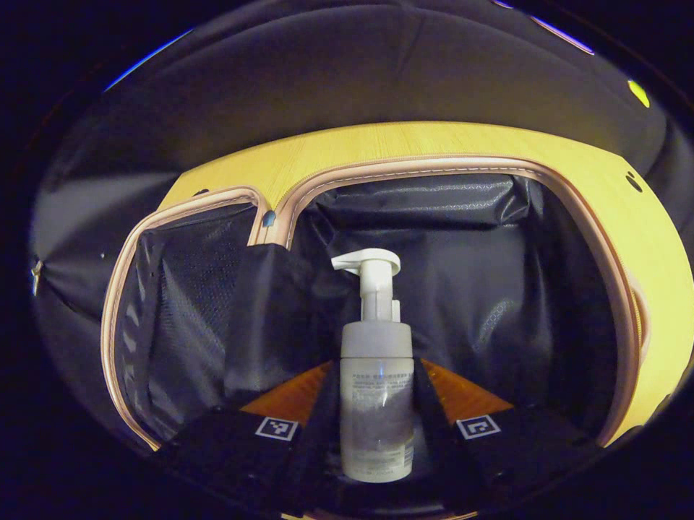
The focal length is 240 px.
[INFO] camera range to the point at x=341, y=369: 4.7 inches
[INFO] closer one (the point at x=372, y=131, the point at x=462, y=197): The point at x=462, y=197
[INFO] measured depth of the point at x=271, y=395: 3.6 inches
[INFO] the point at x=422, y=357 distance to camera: 5.8 inches
